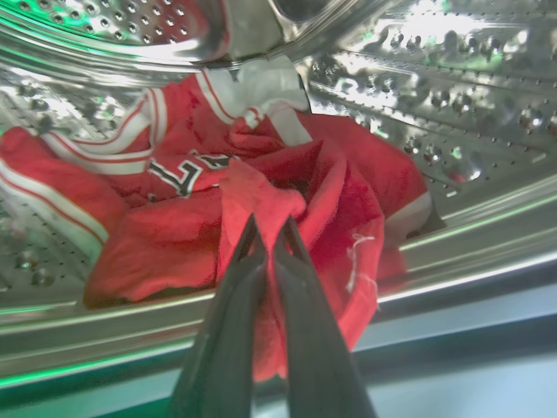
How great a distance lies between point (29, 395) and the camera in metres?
0.112

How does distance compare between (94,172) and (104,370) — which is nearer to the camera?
(104,370)

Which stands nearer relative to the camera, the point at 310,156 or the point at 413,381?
the point at 413,381

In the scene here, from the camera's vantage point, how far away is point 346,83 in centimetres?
30.7

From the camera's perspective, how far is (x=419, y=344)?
13.0 cm

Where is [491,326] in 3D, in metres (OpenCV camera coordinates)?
(0.089, 0.049, 0.119)

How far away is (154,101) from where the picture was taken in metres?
0.255

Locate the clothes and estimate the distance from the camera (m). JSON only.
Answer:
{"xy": [167, 232], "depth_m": 0.172}

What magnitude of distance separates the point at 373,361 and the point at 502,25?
10.96 inches

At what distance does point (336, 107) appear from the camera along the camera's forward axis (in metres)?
0.302

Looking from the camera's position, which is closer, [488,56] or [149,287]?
[149,287]

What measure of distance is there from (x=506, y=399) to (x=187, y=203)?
0.593 ft

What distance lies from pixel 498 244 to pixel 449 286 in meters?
0.029

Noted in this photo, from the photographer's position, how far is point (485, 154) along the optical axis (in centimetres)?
21.9

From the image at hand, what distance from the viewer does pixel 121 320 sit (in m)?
0.136

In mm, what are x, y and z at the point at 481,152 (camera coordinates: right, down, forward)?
(158, -44, 221)

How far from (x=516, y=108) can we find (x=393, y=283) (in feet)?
0.588

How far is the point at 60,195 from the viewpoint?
0.606 feet
